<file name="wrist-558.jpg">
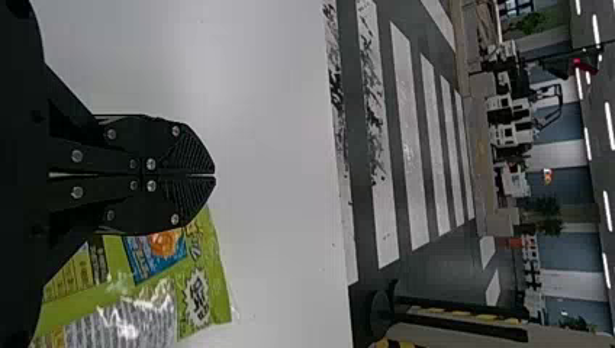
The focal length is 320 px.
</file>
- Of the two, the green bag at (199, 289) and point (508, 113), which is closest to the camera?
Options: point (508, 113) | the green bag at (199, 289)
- the green bag at (199, 289)
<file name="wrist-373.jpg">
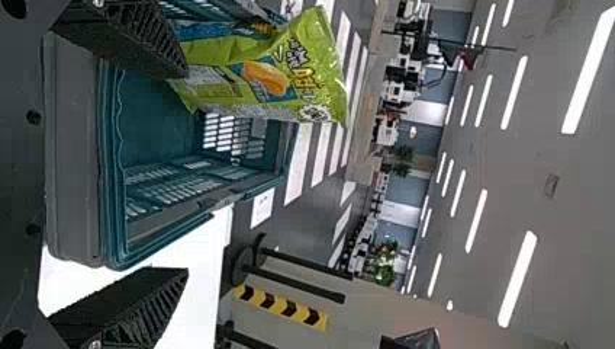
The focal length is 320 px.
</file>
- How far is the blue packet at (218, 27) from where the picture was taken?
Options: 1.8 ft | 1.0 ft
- 1.0 ft
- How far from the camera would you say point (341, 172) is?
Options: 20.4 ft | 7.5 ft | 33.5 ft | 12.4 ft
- 20.4 ft
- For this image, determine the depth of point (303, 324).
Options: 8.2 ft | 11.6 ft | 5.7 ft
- 8.2 ft
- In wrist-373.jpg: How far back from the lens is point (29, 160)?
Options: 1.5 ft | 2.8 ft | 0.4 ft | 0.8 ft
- 0.4 ft
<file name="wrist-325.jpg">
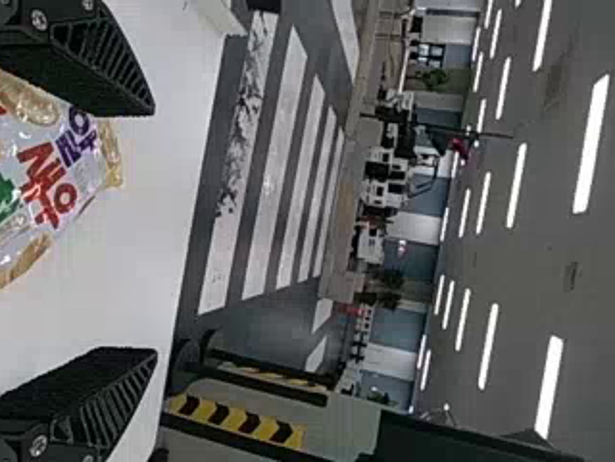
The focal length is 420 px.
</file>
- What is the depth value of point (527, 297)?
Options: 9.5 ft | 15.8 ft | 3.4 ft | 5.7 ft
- 15.8 ft
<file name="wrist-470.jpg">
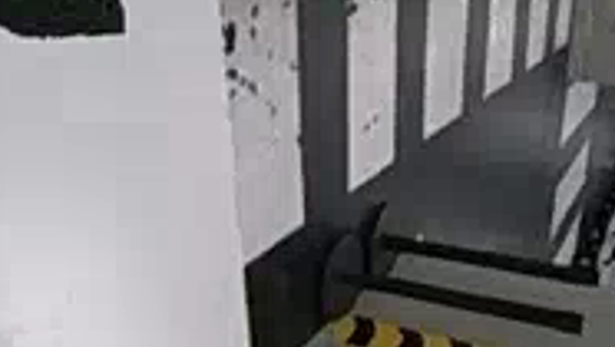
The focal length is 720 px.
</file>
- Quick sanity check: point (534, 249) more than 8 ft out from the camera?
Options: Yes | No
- Yes
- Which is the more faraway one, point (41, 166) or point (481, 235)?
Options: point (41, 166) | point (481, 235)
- point (481, 235)
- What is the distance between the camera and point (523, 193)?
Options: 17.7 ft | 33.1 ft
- 17.7 ft
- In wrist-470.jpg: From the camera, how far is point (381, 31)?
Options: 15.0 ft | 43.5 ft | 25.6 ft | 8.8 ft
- 8.8 ft
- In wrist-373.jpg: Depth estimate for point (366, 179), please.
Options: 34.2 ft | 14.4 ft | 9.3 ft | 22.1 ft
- 22.1 ft
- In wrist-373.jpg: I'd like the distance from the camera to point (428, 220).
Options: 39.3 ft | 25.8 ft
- 39.3 ft
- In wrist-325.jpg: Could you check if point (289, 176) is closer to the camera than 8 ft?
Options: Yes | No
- No
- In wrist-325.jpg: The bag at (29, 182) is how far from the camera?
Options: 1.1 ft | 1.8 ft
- 1.1 ft
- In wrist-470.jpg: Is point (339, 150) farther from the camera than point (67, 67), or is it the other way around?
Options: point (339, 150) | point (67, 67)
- point (339, 150)
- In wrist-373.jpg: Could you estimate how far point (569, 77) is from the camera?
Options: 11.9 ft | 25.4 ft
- 11.9 ft
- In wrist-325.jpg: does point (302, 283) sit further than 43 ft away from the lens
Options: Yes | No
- No
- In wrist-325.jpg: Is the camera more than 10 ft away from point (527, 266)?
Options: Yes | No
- Yes
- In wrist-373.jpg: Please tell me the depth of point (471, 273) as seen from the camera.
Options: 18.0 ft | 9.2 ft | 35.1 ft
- 18.0 ft
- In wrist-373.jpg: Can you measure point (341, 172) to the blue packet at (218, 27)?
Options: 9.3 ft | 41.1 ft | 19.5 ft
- 19.5 ft
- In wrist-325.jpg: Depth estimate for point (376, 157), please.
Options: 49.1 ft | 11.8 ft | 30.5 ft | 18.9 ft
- 30.5 ft
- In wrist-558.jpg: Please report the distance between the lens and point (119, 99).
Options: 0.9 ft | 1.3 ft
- 0.9 ft
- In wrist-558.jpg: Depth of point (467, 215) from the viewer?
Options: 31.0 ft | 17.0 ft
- 17.0 ft
